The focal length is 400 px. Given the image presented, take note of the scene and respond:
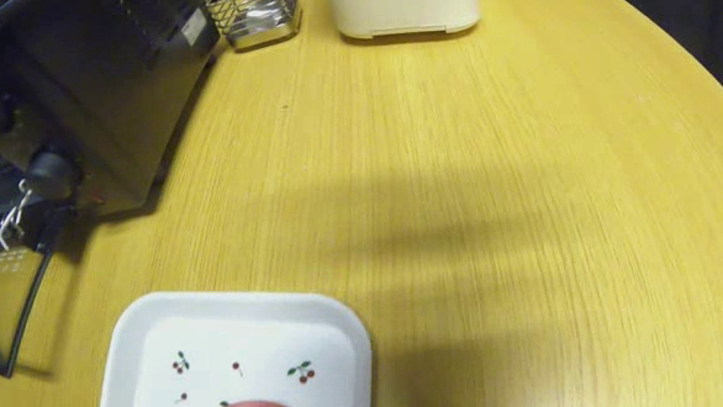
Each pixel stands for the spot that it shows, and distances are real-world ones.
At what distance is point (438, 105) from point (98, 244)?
276 mm

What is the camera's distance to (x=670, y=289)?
16.2 cm

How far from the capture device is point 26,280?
260mm

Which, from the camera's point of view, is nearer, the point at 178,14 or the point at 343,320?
the point at 343,320

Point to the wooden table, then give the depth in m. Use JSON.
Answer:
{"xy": [547, 230], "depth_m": 0.198}

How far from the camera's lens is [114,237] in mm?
261

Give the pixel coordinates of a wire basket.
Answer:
(253, 3)

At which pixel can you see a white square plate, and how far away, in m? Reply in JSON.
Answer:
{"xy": [212, 353], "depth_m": 0.192}

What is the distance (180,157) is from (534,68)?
28.3 centimetres

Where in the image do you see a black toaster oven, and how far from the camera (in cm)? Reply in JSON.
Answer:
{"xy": [52, 106], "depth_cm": 17.2}

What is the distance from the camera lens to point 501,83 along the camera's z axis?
0.891 ft

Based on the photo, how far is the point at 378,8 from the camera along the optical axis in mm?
287

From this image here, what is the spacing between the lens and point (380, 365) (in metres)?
0.174

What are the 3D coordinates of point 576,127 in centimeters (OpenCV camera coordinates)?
(14.0, -6.2, 23.5)

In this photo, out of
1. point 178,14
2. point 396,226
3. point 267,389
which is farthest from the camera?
point 178,14

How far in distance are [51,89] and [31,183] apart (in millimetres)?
69

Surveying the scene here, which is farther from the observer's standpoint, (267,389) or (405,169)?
(405,169)

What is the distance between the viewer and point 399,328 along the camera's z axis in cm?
18.4

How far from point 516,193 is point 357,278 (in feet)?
0.339

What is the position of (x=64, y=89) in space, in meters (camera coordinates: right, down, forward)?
(-0.168, -0.084, 0.178)

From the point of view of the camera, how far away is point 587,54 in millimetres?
280
